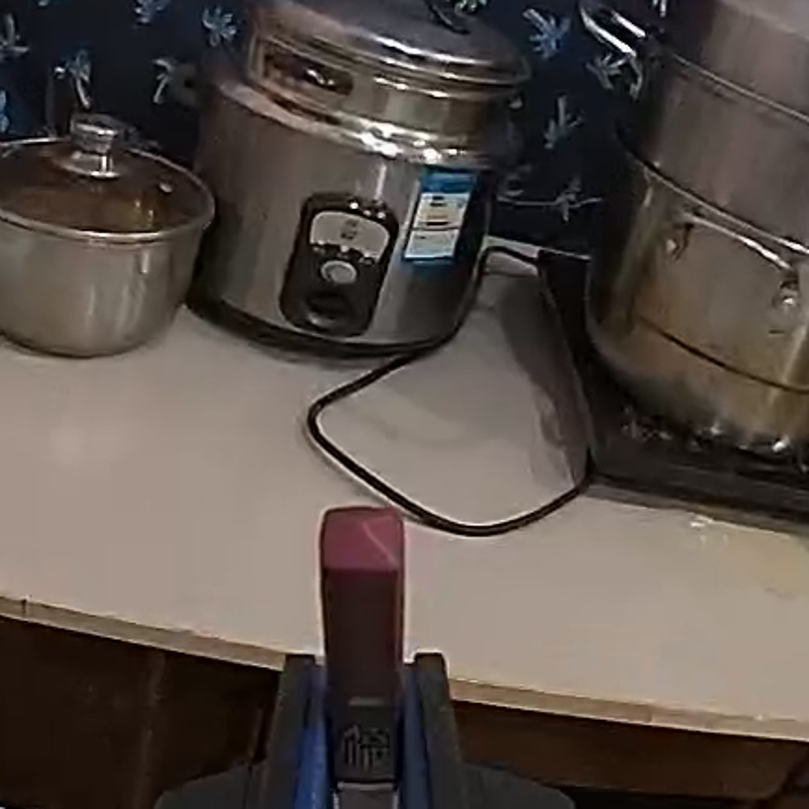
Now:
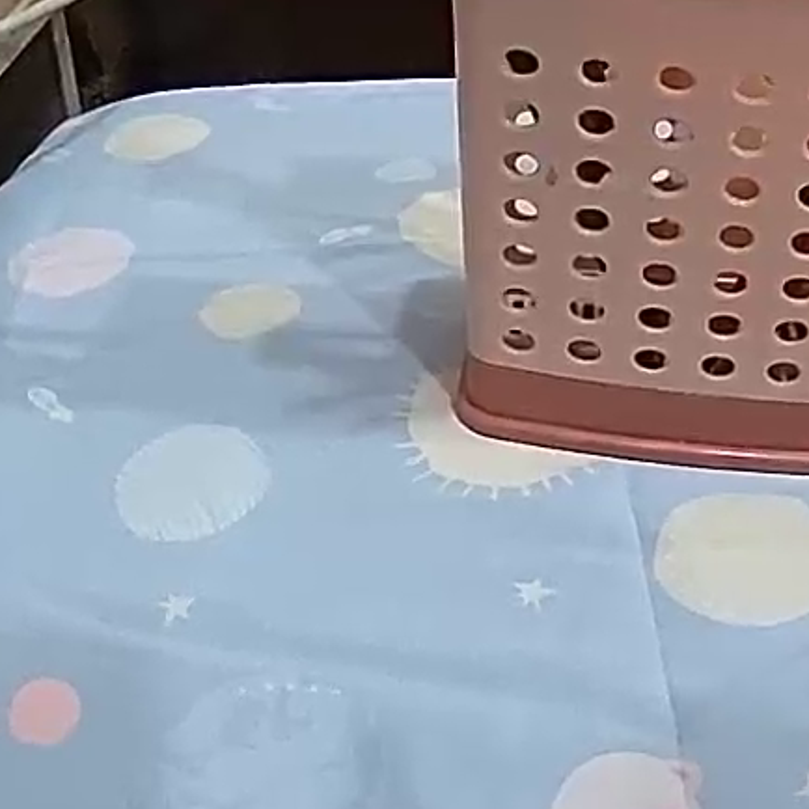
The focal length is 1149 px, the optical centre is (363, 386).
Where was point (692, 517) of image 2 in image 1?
out of view
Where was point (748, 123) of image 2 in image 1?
out of view
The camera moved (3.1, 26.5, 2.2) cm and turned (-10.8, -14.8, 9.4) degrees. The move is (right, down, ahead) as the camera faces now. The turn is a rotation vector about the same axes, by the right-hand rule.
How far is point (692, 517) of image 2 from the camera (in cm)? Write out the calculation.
In image 1: out of view, so can't triangulate
Estimated depth ≈ 30.7 cm
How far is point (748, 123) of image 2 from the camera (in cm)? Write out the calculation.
In image 1: out of view, so can't triangulate
Estimated depth ≈ 25.8 cm
